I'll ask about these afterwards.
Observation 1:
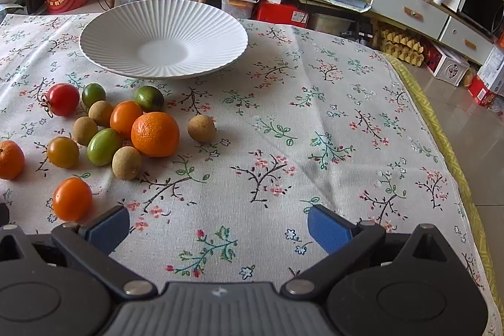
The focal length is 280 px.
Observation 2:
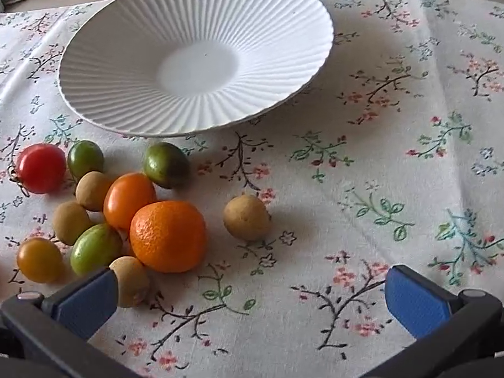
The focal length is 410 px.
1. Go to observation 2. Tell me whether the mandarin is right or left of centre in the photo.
Left
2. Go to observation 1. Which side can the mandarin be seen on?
Left
